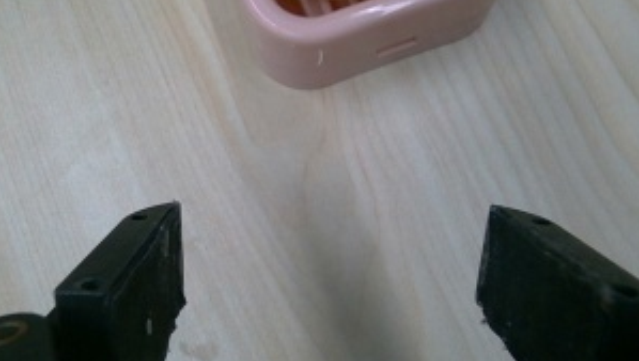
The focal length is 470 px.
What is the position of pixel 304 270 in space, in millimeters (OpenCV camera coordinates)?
(-5, 30, 153)

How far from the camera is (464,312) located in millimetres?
151

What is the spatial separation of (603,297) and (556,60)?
125 millimetres

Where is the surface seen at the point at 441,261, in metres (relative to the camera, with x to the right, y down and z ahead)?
(0.039, 0.027, 0.154)

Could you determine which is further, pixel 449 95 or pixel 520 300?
pixel 449 95

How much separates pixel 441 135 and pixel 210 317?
98 millimetres

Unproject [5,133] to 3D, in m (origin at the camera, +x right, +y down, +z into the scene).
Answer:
(-0.112, -0.017, 0.158)

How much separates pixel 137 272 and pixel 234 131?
0.308 ft

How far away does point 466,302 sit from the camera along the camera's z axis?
0.152 metres

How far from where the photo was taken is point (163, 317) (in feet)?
0.266

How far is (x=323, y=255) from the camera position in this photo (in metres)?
0.153

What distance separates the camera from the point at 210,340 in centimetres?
14.8

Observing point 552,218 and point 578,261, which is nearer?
point 578,261

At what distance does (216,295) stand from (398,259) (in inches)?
2.40

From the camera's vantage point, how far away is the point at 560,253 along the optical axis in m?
0.072

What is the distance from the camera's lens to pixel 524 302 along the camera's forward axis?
7.8cm

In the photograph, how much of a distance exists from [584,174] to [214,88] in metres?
0.128

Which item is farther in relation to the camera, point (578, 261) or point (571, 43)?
point (571, 43)

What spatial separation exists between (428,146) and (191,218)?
84 millimetres

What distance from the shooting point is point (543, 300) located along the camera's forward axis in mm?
74

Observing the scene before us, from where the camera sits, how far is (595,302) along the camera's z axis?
2.52 inches
